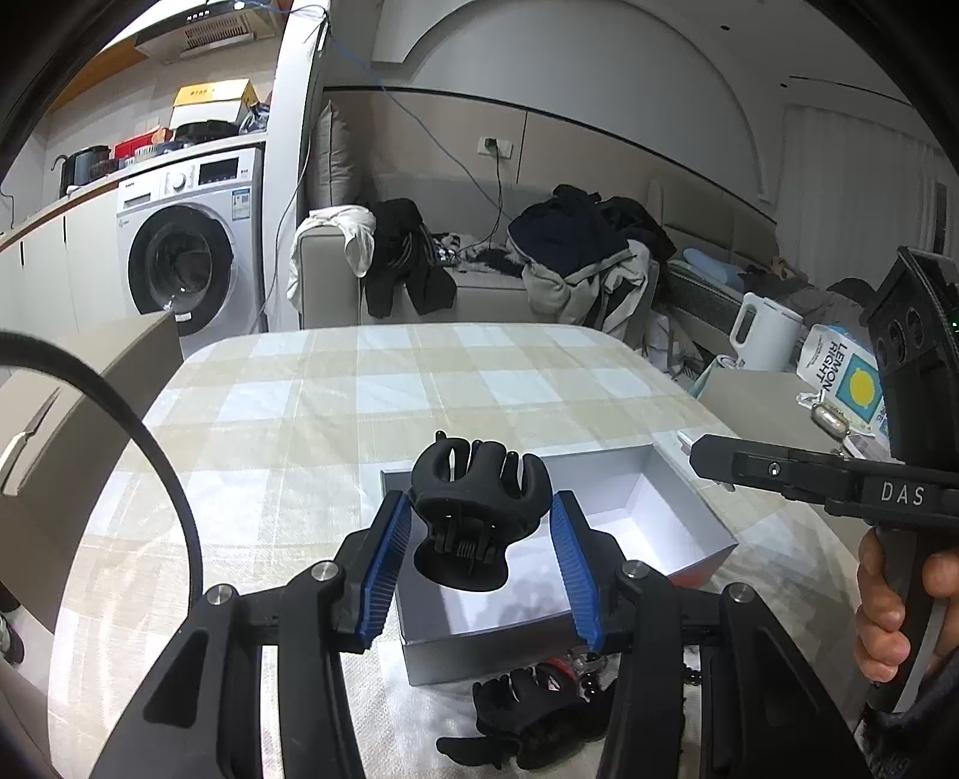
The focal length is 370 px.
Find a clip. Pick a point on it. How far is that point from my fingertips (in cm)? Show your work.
Where the fingertips would meet: at (478, 505), depth ~ 13.1 cm
Clip: at (479, 510), depth ~ 10.6 cm
Forward = object depth - fingertip depth = 10.6 - 13.1 = -2.5 cm
Right of the fingertips ~ 0.0 cm
Down from the fingertips ~ -0.5 cm
Straight-line distance = sqrt(forward**2 + right**2 + down**2) = sqrt((-2.5)**2 + 0.0**2 + (-0.5)**2) = 2.5 cm
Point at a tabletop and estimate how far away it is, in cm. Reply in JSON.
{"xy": [359, 408], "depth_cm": 34.8}
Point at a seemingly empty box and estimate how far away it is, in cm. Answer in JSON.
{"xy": [659, 515], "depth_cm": 22.8}
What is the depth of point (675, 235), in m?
1.931
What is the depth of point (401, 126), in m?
1.344
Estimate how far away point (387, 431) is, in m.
0.324
